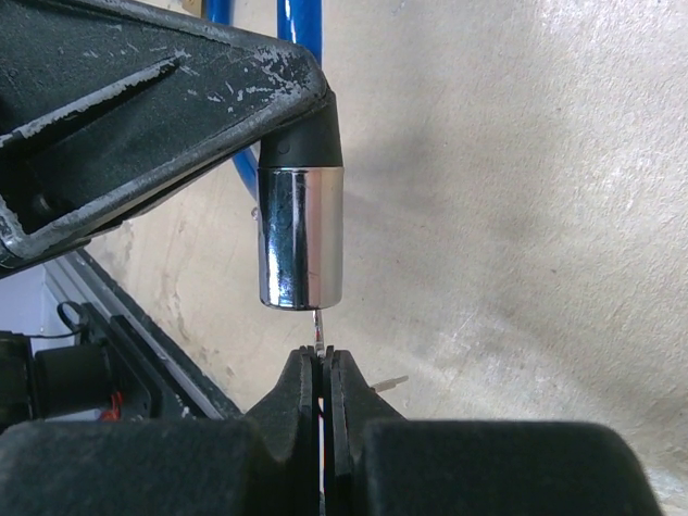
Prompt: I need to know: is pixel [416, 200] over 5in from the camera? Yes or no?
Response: Yes.

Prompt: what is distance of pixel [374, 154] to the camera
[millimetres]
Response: Around 213mm.

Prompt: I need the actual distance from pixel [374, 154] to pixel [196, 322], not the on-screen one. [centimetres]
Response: Around 20.0cm.

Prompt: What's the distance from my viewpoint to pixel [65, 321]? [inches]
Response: Around 19.0in.

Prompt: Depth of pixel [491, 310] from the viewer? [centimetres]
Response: Around 17.5cm.

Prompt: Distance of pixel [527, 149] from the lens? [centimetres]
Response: Around 16.4cm.

